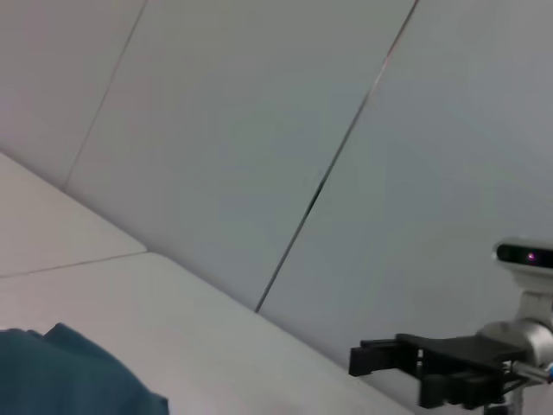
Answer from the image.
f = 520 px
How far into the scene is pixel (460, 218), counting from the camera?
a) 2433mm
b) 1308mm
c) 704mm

c)

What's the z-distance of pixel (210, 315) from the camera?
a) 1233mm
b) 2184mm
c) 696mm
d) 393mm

c)

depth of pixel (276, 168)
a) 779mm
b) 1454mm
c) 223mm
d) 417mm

a)

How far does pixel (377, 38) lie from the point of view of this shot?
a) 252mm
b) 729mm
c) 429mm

b)

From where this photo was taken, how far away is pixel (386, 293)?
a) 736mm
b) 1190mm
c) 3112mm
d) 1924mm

a)

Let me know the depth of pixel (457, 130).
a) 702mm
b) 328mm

a)

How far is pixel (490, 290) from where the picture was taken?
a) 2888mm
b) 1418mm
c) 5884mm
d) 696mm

d)

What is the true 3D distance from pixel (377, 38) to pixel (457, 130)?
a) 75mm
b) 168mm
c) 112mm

b)

